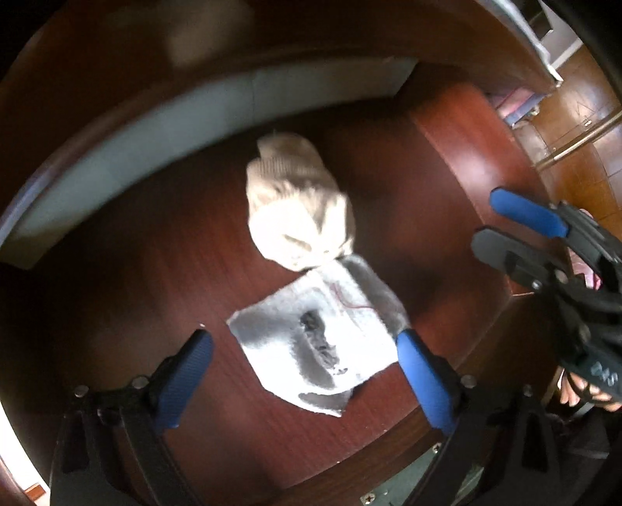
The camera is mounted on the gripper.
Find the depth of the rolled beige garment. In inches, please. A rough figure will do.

That's 4 in.

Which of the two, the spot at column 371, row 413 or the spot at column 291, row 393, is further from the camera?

It's the spot at column 371, row 413.

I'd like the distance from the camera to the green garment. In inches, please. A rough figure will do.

No green garment in view, so I can't say.

